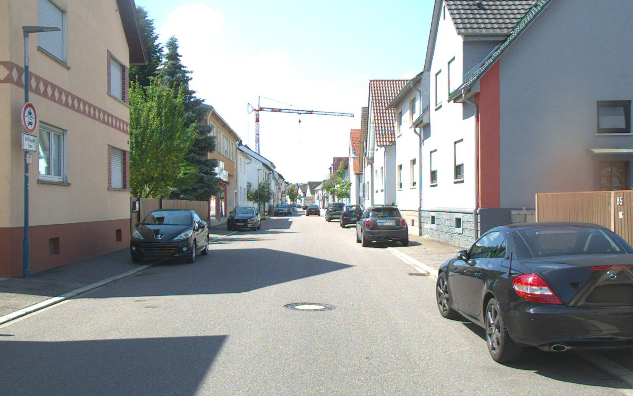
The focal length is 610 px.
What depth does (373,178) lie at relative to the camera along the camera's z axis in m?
47.3

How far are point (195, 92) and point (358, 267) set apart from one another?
2309 centimetres

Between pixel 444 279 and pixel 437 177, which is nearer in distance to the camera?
pixel 444 279

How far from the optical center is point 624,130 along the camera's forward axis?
18.7 m

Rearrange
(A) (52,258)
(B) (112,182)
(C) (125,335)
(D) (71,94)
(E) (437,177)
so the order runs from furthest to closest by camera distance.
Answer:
(E) (437,177), (B) (112,182), (D) (71,94), (A) (52,258), (C) (125,335)

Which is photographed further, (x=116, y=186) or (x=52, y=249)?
(x=116, y=186)

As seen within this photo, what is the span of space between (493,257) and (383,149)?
34476 mm

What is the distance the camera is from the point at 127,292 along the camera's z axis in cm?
1122

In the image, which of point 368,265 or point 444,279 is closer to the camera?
point 444,279

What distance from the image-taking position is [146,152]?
2578 centimetres

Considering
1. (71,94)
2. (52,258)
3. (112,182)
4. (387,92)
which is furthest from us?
(387,92)

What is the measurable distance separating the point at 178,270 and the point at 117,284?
253cm

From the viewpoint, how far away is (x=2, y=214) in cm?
1215

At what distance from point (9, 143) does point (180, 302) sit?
542cm

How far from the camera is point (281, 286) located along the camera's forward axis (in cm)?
1128

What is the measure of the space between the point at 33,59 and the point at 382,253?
11.3 m

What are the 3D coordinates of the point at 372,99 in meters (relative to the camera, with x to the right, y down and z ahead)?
(3.86, -6.46, 42.23)

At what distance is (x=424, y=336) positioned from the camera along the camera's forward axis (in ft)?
23.5

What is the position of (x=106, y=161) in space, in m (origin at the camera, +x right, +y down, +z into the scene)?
(-6.42, -1.07, 18.67)

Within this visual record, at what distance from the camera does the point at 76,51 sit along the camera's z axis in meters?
16.1

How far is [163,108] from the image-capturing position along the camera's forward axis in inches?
1080

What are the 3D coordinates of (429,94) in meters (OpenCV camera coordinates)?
(5.06, -4.42, 27.65)

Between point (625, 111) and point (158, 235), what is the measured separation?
46.6 ft
